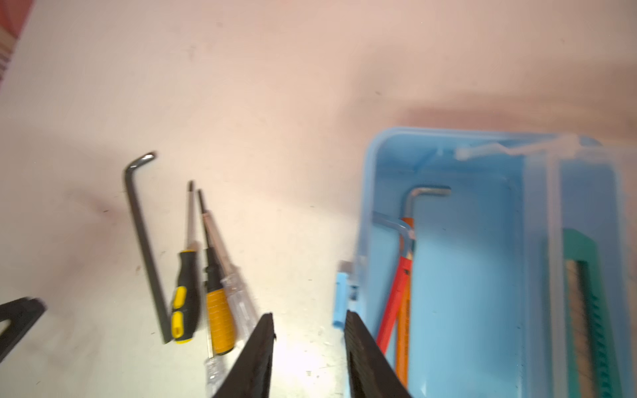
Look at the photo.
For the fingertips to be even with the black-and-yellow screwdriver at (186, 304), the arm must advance 0.092 meters.
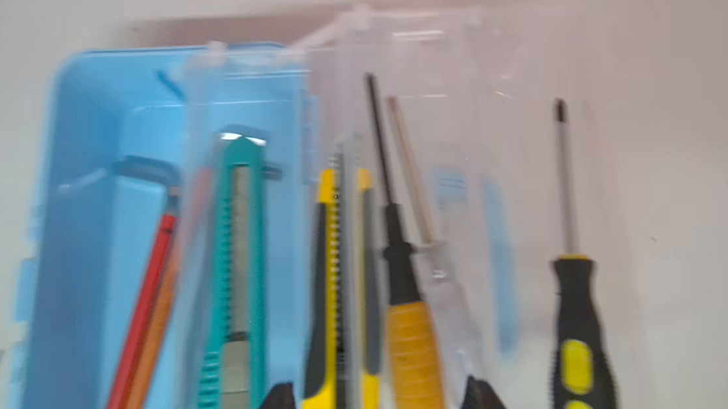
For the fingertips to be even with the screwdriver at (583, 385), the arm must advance 0.058 meters.
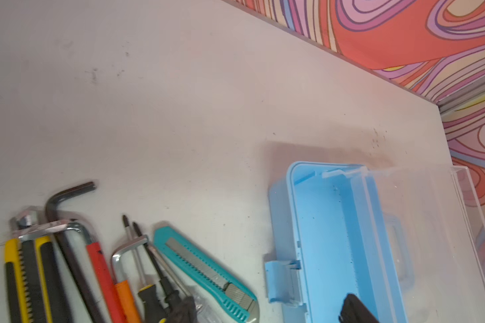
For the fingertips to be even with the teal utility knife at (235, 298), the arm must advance 0.118 meters.
